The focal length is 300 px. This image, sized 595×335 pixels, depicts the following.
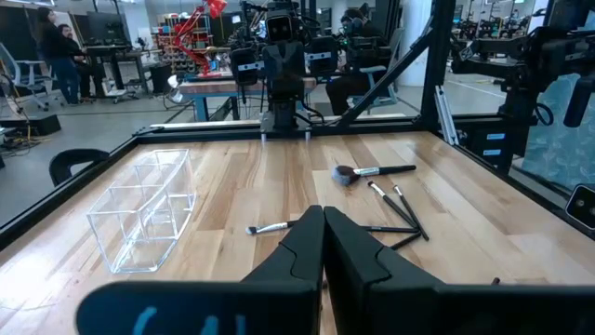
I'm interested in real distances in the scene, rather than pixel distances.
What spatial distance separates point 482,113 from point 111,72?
208.03 inches

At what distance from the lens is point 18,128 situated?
3202 millimetres

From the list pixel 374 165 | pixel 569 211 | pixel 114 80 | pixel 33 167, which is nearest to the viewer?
pixel 569 211

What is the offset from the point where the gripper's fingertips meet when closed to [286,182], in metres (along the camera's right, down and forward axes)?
(-0.032, 0.003, 0.411)

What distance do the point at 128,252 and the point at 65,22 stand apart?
515.7 cm

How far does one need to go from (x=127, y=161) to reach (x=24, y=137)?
3709 mm

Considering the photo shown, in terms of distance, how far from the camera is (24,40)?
3691 mm

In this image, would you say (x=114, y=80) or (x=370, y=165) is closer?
(x=370, y=165)

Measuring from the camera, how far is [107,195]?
497 millimetres

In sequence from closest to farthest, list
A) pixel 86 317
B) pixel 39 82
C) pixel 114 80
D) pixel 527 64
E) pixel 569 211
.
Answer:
1. pixel 86 317
2. pixel 569 211
3. pixel 527 64
4. pixel 39 82
5. pixel 114 80

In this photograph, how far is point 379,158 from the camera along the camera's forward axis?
1.975 feet

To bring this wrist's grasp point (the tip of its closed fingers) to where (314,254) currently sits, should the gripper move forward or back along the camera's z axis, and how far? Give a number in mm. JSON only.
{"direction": "back", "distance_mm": 40}

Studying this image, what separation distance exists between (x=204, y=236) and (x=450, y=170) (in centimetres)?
43.0

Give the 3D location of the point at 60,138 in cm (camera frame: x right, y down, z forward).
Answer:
(-262.5, -35.1, 327.6)

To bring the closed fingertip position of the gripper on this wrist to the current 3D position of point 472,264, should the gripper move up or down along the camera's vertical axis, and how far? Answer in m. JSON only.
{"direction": "down", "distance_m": 0.083}

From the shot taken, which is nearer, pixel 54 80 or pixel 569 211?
pixel 569 211

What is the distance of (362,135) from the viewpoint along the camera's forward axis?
0.742 meters

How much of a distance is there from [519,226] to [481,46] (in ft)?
1.830

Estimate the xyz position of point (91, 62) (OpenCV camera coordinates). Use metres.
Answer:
(-3.005, -1.549, 4.305)

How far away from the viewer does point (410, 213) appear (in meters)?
0.416

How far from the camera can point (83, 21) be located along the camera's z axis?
13.659 feet

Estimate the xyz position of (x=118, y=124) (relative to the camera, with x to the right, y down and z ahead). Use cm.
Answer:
(-223.4, -56.6, 368.9)

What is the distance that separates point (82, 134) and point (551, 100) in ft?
13.388

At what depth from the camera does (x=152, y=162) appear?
62.4 centimetres

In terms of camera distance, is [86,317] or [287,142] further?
[287,142]

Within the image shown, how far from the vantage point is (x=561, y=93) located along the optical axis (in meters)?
0.735

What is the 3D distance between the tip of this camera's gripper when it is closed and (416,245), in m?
0.288
